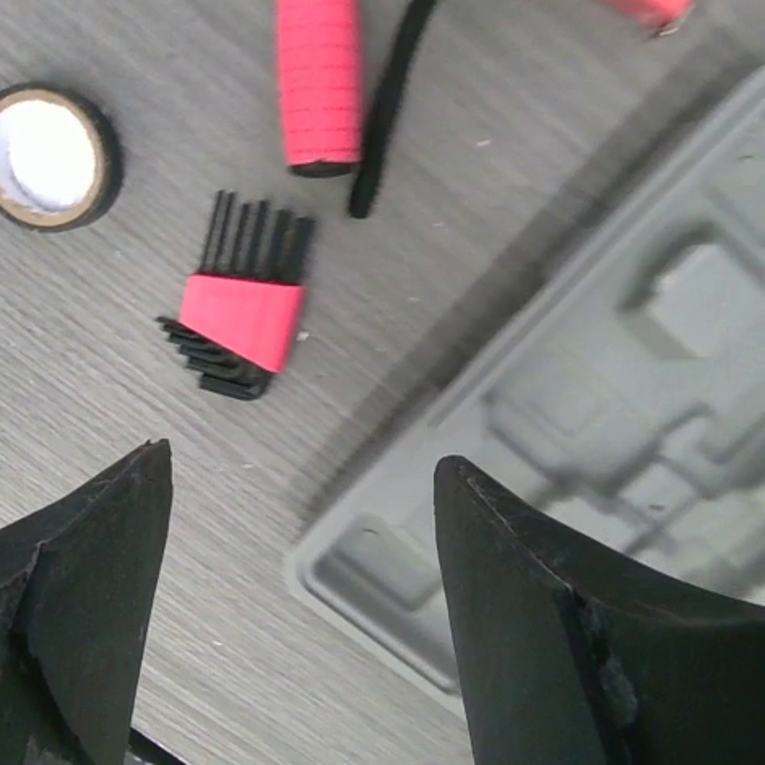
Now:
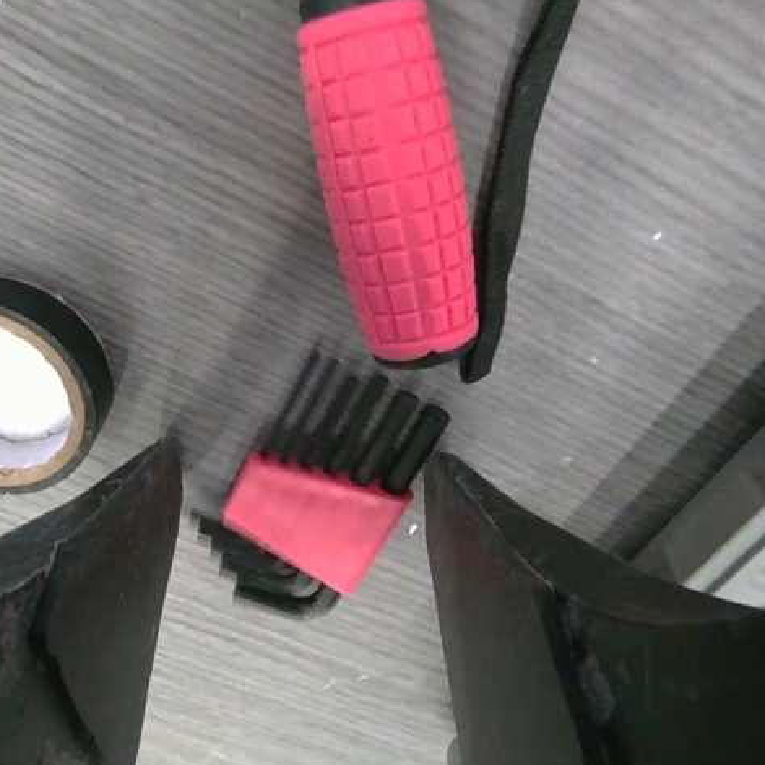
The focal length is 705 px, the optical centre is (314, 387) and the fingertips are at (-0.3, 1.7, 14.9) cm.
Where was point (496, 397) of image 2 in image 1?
[370, 237]
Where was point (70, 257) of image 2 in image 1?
[118, 85]
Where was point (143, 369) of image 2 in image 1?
[145, 173]
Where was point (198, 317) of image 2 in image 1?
[187, 142]
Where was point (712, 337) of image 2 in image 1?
[513, 224]
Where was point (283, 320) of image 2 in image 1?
[240, 155]
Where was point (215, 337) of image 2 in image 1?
[195, 158]
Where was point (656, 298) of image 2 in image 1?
[480, 188]
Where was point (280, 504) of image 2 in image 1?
[218, 303]
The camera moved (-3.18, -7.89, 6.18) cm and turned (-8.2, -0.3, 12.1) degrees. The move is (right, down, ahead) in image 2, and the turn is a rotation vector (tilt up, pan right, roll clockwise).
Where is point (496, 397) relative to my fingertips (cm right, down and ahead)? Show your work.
Match in image 1: (370, 237)
Lens distortion: small
With the camera's turn undone = (370, 237) rotated by (8.2, 0.3, -12.1) degrees = (331, 119)
Parallax in y = 119 - 397 = -278 px
Pixels from centre = 119 - 387 = -268 px
Depth = (focal length * move down - pixels from centre * move ahead) / parallax = (705 * (-7.89) - (-268) * 6.18) / (-278) = (-5562.45 - (-1656.24)) / (-278) = -3906.21 / (-278) = 14.1 cm
Right of the camera = (x - centre x) * depth / focal length = (496 - 314) * 14.1 / 705 = 3.6 cm
Down from the camera = (y - centre y) * depth / focal length = (397 - 387) * 14.1 / 705 = 0.2 cm
Offset = (right, down, depth) - fingertips = (3.6, 0.2, 14.1) - (-0.3, 1.7, 14.9) = (3.9, -1.5, -0.8) cm
Would closing now pinch that exact spot? maybe
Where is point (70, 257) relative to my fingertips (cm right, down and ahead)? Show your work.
Match in image 1: (118, 85)
Lens distortion: small
With the camera's turn undone = (118, 85) rotated by (8.2, 0.3, -12.1) degrees = (34, 11)
Parallax in y = 11 - 257 = -246 px
Pixels from centre = 11 - 387 = -376 px
Depth = (focal length * move down - pixels from centre * move ahead) / parallax = (705 * (-7.89) - (-376) * 6.18) / (-246) = (-5562.45 - (-2323.68)) / (-246) = -3238.77 / (-246) = 13.2 cm
Right of the camera = (x - centre x) * depth / focal length = (70 - 314) * 13.2 / 705 = -4.6 cm
Down from the camera = (y - centre y) * depth / focal length = (257 - 387) * 13.2 / 705 = -2.4 cm
Offset = (right, down, depth) - fingertips = (-4.6, -2.4, 13.2) - (-0.3, 1.7, 14.9) = (-4.3, -4.1, -1.7) cm
Would closing now pinch that exact spot? no
